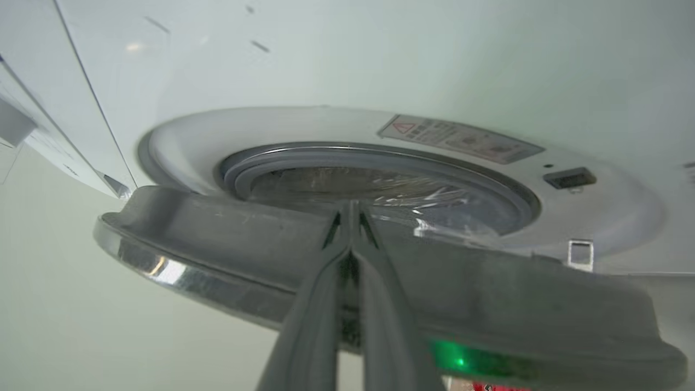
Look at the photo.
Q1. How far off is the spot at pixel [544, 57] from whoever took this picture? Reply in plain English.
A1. The depth at the spot at pixel [544, 57] is 73mm.

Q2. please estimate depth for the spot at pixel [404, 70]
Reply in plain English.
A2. The z-distance from the camera to the spot at pixel [404, 70] is 86mm.

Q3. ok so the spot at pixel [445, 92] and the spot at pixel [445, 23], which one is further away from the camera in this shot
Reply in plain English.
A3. Ranking the spot at pixel [445, 92] and the spot at pixel [445, 23] by depth, the farther comes out as the spot at pixel [445, 92].

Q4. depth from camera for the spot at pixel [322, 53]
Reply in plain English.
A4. Measured from the camera, the spot at pixel [322, 53] is 84mm away.

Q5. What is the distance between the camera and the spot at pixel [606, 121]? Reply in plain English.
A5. The camera sees the spot at pixel [606, 121] at a depth of 93mm.

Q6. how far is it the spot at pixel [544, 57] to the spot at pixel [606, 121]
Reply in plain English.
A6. The straight-line distance between the spot at pixel [544, 57] and the spot at pixel [606, 121] is 44mm.

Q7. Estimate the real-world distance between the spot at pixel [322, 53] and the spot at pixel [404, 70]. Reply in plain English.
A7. Taking depth into account, the spot at pixel [322, 53] and the spot at pixel [404, 70] are 27mm apart.

